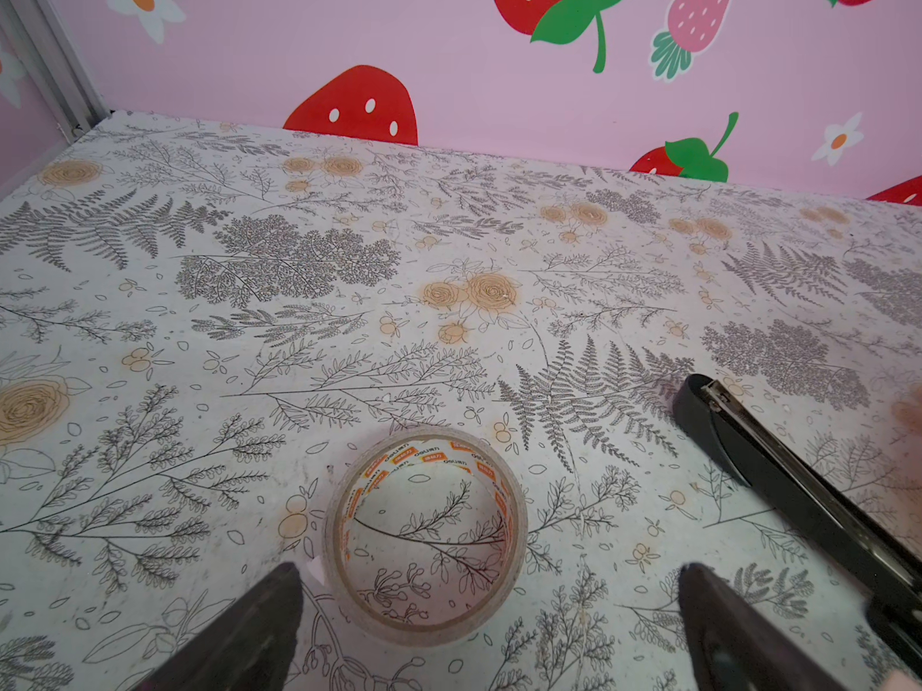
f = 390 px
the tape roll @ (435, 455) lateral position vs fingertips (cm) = 3.0 left
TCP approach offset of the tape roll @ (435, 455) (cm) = 10.8
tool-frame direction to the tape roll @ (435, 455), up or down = down
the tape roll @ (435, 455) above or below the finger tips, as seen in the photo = above
